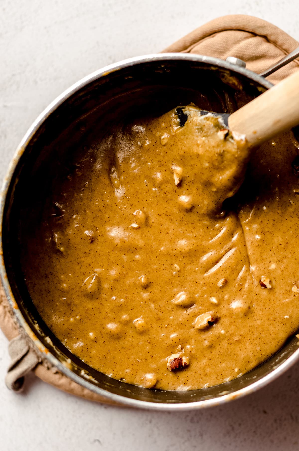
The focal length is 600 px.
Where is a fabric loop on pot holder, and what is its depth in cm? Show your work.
Position in the image: (20, 362)
Opposite edges: (15, 391), (24, 338)
Apparent size = sqrt((24 - 15)^2 + (391 - 338)^2) = 54 px
Physical size ≈ 3.5 cm
Depth = focal length * physical size / apparent size = 600 * 3.5 / 54 = 38.9 cm
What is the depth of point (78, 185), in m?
0.358
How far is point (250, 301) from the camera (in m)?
0.353
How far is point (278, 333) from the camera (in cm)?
35.4
